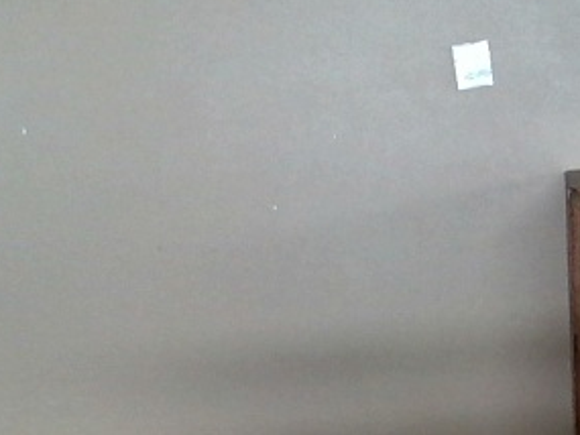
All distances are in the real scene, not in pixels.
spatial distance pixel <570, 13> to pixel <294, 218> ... 23.0 centimeters
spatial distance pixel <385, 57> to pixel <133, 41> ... 17.0 centimeters
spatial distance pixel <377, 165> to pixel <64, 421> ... 29.4 centimeters
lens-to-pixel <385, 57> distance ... 53.7 centimeters
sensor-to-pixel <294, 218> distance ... 55.3 centimeters
